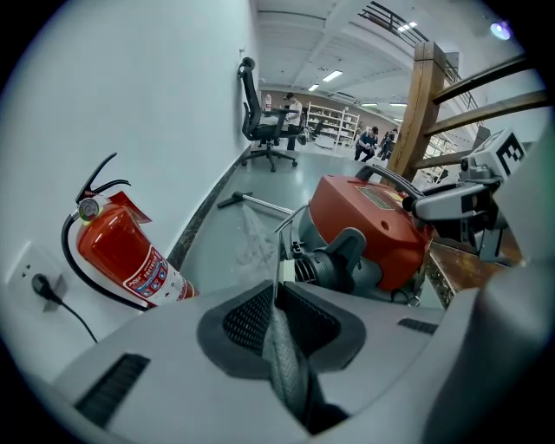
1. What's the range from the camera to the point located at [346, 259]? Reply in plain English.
The point located at [346, 259] has a depth from the camera of 12.3cm.
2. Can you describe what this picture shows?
A fisheye view of an indoor workspace with a red cylinder and a wall socket on the left, an orange-red machine on the right, and a black office chair and people in the background.
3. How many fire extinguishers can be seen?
One
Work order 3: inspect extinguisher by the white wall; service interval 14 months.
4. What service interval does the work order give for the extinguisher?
14 months
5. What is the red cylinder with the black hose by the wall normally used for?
Putting out fires
